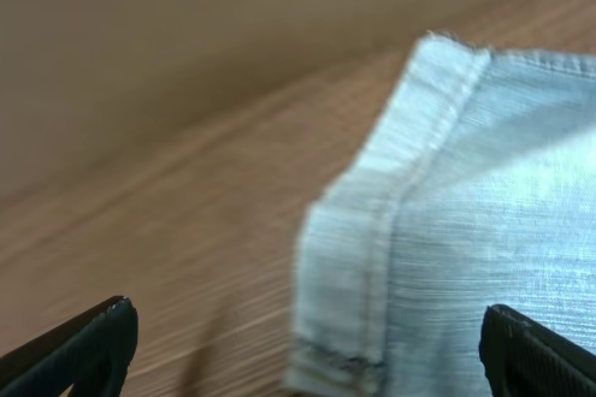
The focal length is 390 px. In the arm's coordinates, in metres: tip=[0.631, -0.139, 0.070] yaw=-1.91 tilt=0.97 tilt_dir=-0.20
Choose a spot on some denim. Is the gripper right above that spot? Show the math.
Denim: pixel (509, 200)
Spot straight below the gripper: (342, 350)
Gap right in the image ≈ 0.076 m
Gap up in the image ≈ 0.061 m
Image right, in the arm's axes = (cos(yaw), sin(yaw)) = (cos(-1.91), sin(-1.91)) = (-0.333, -0.943)
Image up, in the arm's axes = (-sin(yaw), cos(yaw)) = (0.943, -0.333)
Move = gap right × image right + gap up × image up = 0.076 × (-0.333, -0.943) + 0.061 × (0.943, -0.333) = (0.032, -0.092) m
Goal = tip + move = (0.631, -0.139) + (0.032, -0.092) = (0.663, -0.231) m
Distance to move = √(0.032² + (-0.092)²) = 0.097 m
Lined up (within 0.02 m)? 0.097 ≥ 0.02, so no
